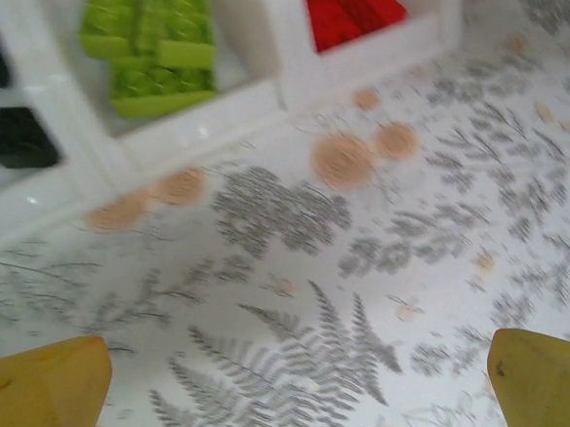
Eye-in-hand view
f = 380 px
Compared with the jaws, is the dark block at 20,143 on the left or the right? Answer: left
Teleop check — nudging the hand 26cm forward, would it still be short of the dark block at 20,143? Yes or no? Answer: no
